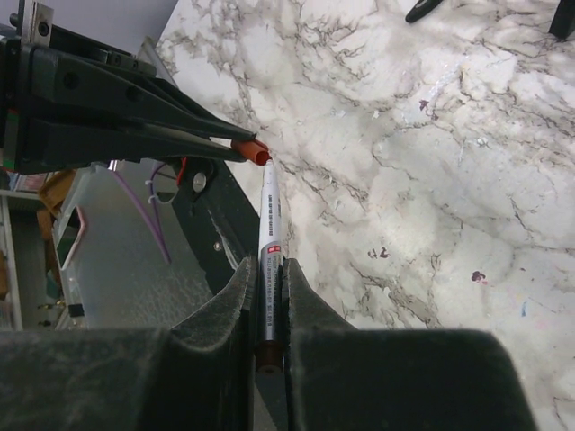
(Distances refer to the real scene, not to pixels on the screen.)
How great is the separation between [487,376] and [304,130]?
381mm

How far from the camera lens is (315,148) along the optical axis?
1.256 ft

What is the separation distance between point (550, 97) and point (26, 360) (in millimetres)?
316

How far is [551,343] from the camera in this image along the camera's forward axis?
9.13 inches

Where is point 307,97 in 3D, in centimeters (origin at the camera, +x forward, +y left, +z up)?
(39.9, -2.2, 13.3)

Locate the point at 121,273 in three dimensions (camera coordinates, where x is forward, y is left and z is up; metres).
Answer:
(0.654, 0.310, -0.109)

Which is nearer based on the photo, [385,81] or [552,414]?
[552,414]

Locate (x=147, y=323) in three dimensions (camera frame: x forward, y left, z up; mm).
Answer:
(574, 230, -177)

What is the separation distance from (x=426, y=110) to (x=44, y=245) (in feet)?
9.173

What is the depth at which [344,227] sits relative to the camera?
0.349 metres

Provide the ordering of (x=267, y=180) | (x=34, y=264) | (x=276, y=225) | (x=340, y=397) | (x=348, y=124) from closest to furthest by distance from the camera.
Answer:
(x=340, y=397) < (x=276, y=225) < (x=267, y=180) < (x=348, y=124) < (x=34, y=264)

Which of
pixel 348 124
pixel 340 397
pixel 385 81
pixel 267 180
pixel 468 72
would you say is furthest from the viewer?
pixel 348 124

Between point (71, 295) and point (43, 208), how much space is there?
2049mm

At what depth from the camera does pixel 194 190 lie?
51.9 cm

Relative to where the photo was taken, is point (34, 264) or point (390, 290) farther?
point (34, 264)

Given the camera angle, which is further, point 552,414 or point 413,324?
point 413,324

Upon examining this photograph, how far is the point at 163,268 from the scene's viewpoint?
1.827 ft

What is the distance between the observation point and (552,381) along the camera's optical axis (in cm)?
22.9

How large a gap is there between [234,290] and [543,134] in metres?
0.257

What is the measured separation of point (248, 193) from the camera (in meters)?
0.446

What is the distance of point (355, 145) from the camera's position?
1.148 ft

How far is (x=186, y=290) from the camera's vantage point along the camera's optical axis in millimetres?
509

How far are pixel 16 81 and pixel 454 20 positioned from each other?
0.317m
